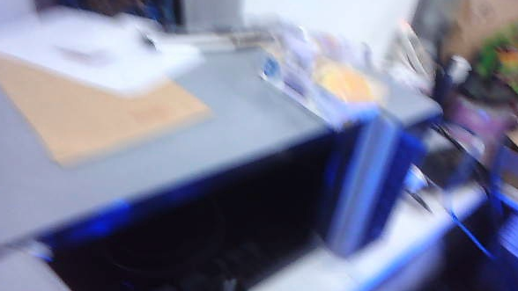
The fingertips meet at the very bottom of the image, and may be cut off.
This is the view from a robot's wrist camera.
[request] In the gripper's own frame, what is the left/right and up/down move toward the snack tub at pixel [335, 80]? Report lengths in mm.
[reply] 73 millimetres right / 76 millimetres down
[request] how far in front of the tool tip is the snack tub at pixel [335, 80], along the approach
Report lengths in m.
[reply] about 0.31 metres
